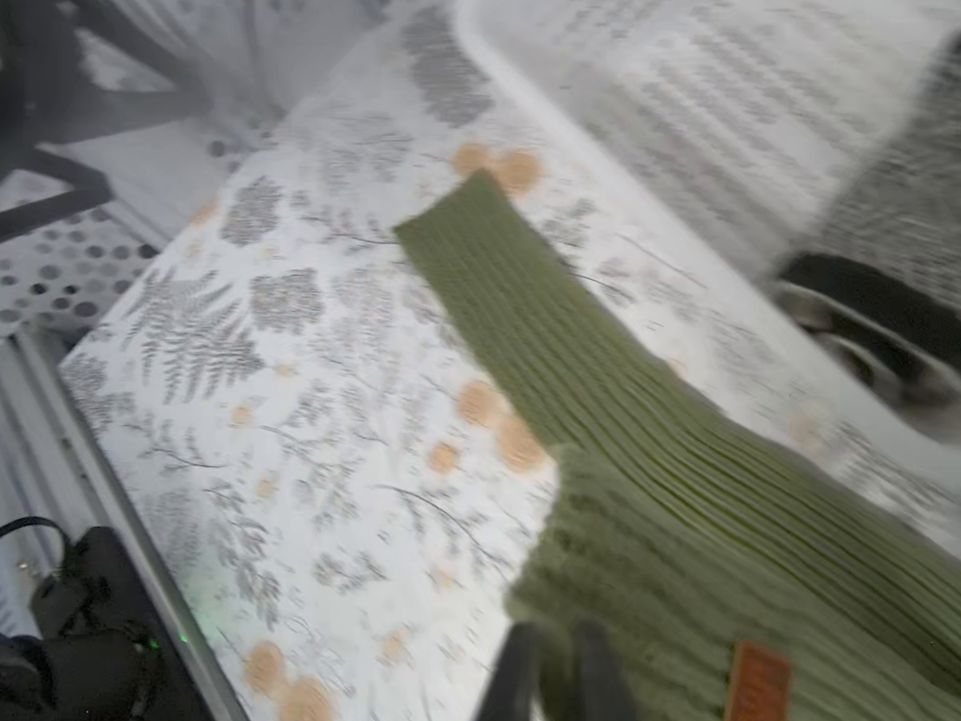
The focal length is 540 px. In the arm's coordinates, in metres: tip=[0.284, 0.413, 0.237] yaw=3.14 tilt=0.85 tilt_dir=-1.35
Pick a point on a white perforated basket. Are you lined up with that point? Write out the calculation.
White perforated basket: at (711, 18)
Going straight down, the gripper lands at: (555, 652)
Offset right in the picture ≈ 0.063 m
Offset up in the picture ≈ 0.353 m
Picture right, in the arm's axes = (cos(yaw), sin(yaw)) = (cos(3.14), sin(3.14)) = (-1.000, 0.002)
Picture up, in the arm's axes = (-sin(yaw), cos(yaw)) = (-0.002, -1.000)
Move = offset right * picture right + offset up * picture up = 0.063 * (-1.000, 0.002) + 0.353 * (-0.002, -1.000) = (-0.064, -0.353) m
New position = tip + move = (0.284, 0.413) + (-0.064, -0.353) = (0.220, 0.060) m
Distance to move = sqrt((-0.064)^2 + (-0.353)^2) = 0.359 m
Lined up (within 0.02 m)? 0.359 >= 0.02, so no
